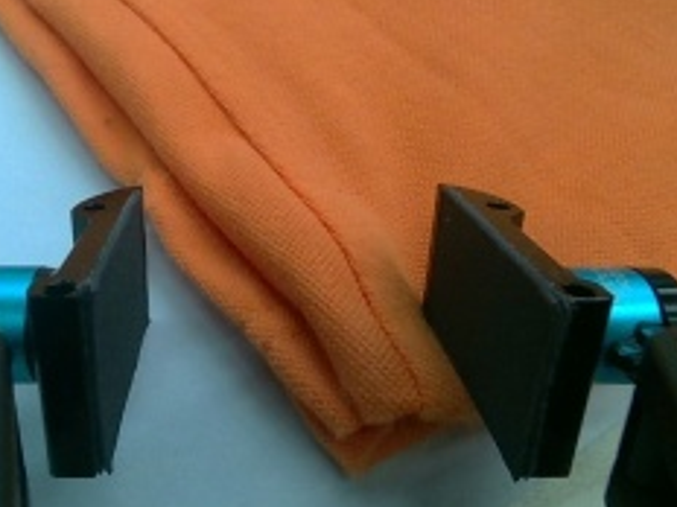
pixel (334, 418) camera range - 10 centimeters.
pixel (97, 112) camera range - 13 centimeters.
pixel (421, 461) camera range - 11 centimeters.
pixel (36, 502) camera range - 9 centimeters.
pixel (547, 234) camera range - 12 centimeters.
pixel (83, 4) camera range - 13 centimeters.
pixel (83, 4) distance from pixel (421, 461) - 12 centimeters.
